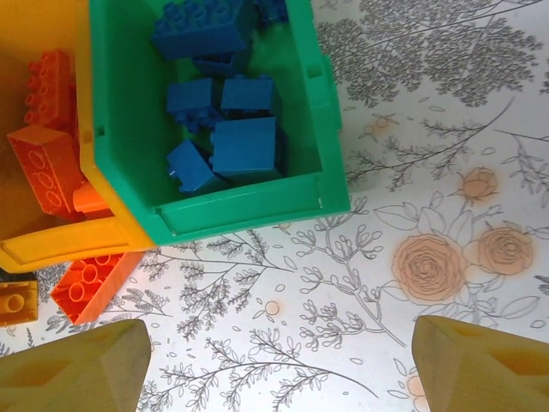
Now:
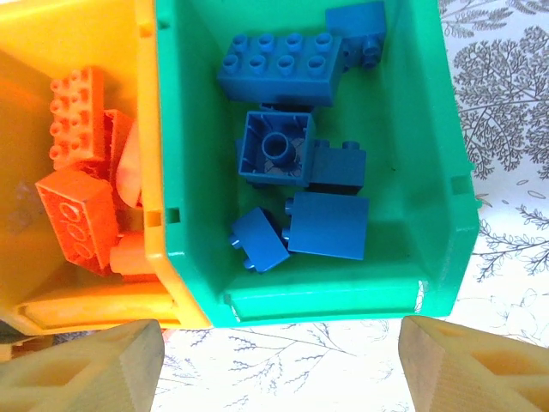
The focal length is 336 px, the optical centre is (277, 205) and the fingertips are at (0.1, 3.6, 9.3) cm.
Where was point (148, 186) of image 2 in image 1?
[83, 112]
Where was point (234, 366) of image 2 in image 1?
[186, 292]
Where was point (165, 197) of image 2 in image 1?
[94, 118]
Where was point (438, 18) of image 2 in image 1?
out of view
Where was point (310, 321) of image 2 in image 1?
[235, 229]
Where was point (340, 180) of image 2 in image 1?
[251, 105]
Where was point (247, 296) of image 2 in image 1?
[175, 208]
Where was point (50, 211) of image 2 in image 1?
[22, 162]
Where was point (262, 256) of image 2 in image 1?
[191, 178]
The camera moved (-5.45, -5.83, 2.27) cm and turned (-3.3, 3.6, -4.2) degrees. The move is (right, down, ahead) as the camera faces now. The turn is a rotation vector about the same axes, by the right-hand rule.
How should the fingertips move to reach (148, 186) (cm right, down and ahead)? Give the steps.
Same point in image 1: (83, 112)
Lens distortion: small
Corrected for the turn = (83, 112) rotated by (3.3, -3.6, 4.2) degrees = (58, 71)
Parallax in y = 71 − 186 = -115 px
Pixels from centre = 71 − 205 = -134 px
Depth = (focal length × move down − pixels from centre × move ahead) / parallax = (336 × (-5.83) − (-134) × 2.27) / (-115) = (-1958.88 − (-304.18)) / (-115) = -1654.7 / (-115) = 14.4 cm
Right of the camera = (x − centre x) × depth / focal length = (148 − 277) × 14.4 / 336 = -5.5 cm
Down from the camera = (y − centre y) × depth / focal length = (186 − 205) × 14.4 / 336 = -0.8 cm
Offset = (right, down, depth) − fingertips = (-5.5, -0.8, 14.4) − (0.1, 3.6, 9.3) = (-5.6, -4.4, 5.1) cm
If I closed now, would that point be between the fingertips? no
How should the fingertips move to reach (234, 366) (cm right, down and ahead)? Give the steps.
Same point in image 1: (186, 292)
Lens distortion: small
Corrected for the turn = (186, 292) rotated by (3.3, -3.6, 4.2) degrees = (159, 265)
Parallax in y = 265 − 366 = -101 px
Pixels from centre = 265 − 205 = 60 px
Depth = (focal length × move down − pixels from centre × move ahead) / parallax = (336 × (-5.83) − 60 × 2.27) / (-101) = (-1958.88 − 136.2) / (-101) = -2095.08 / (-101) = 20.7 cm
Right of the camera = (x − centre x) × depth / focal length = (234 − 277) × 20.7 / 336 = -2.6 cm
Down from the camera = (y − centre y) × depth / focal length = (366 − 205) × 20.7 / 336 = 9.9 cm
Offset = (right, down, depth) − fingertips = (-2.6, 9.9, 20.7) − (0.1, 3.6, 9.3) = (-2.7, 6.3, 11.4) cm
If I closed now, would that point be between the fingertips? no
